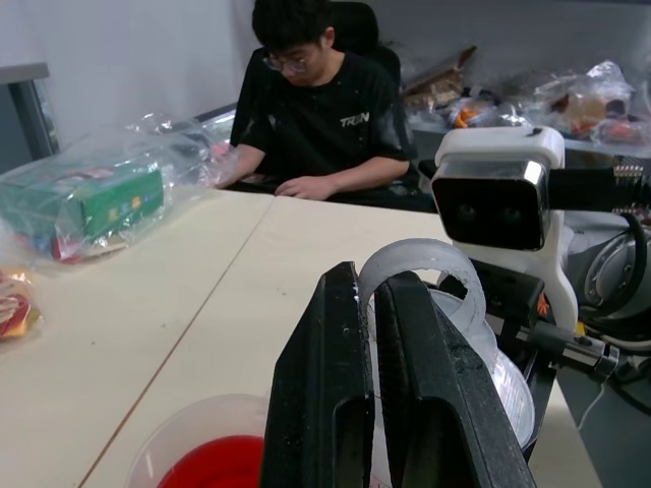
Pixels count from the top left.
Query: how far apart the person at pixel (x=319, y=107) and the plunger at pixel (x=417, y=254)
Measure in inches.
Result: 41.4 in
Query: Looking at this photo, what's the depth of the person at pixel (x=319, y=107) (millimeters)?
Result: 1069 mm
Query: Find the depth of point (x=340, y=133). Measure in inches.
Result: 42.5 in
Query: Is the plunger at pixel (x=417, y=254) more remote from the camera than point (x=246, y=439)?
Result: no
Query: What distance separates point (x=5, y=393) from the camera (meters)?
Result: 0.333 m
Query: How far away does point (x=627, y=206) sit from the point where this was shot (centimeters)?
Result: 13.5 cm
